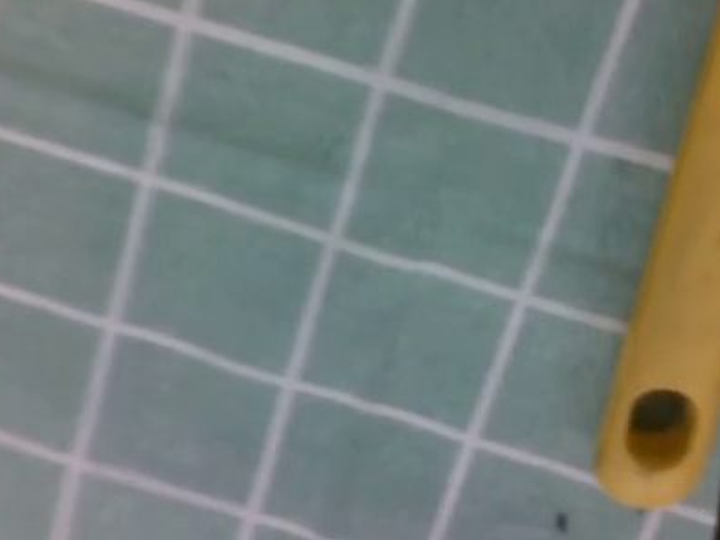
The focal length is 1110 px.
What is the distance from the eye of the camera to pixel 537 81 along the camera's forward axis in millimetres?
251

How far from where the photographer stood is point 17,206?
0.277m

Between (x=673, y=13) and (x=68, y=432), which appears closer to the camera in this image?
(x=673, y=13)

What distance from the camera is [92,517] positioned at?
0.982 feet

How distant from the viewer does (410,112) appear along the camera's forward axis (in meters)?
0.256

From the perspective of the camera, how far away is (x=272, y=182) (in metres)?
0.266

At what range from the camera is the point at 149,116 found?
26.6 centimetres

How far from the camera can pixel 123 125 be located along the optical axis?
26.7cm

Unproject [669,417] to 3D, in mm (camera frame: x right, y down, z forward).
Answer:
(72, 34, 261)

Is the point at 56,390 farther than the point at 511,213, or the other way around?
the point at 56,390

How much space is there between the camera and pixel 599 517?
0.280 meters

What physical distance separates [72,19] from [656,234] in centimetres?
14.5

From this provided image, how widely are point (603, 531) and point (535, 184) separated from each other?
0.090 metres

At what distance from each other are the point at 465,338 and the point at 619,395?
39 millimetres

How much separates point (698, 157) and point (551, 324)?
5.4cm

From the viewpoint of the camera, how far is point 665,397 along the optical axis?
26.0 centimetres

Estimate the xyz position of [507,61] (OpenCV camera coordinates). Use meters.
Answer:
(0.033, -0.047, 0.251)

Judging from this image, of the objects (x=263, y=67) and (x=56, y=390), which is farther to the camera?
(x=56, y=390)

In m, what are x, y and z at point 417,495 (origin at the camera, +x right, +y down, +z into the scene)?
(0.015, 0.057, 0.284)

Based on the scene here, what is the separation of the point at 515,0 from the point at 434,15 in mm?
18

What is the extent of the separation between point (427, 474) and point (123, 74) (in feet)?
0.406
